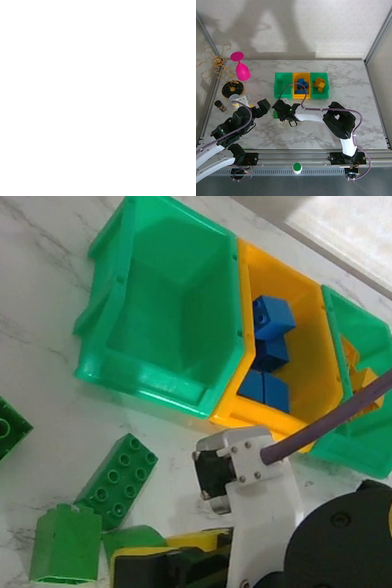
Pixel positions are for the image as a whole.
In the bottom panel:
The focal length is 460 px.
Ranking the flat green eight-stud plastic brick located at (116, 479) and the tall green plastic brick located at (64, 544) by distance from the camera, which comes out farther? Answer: flat green eight-stud plastic brick
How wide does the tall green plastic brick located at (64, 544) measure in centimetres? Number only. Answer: 4.2
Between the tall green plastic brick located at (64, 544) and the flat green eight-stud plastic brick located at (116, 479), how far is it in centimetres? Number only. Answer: 6.2
